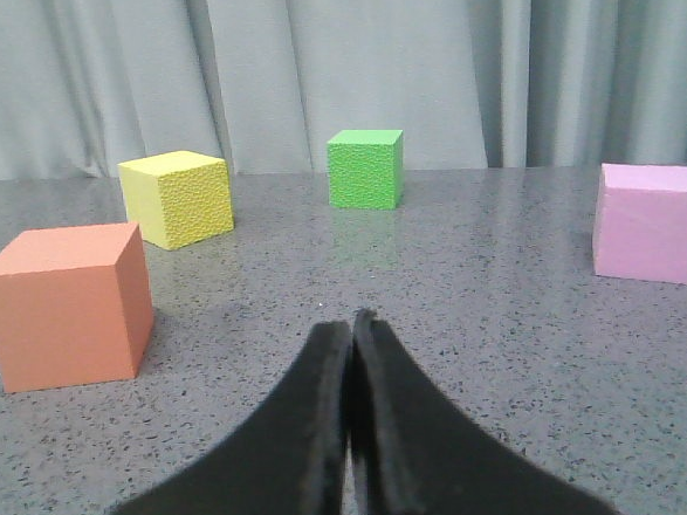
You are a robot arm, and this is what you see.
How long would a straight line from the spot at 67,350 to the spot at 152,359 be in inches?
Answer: 1.7
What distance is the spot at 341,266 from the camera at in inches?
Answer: 15.9
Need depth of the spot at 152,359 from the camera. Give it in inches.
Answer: 12.0
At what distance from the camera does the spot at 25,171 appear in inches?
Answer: 26.5
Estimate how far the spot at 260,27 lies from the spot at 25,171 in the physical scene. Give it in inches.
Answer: 13.0
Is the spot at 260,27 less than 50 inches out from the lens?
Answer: Yes
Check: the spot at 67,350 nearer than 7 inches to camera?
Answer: No
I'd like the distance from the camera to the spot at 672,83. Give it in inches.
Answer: 23.4
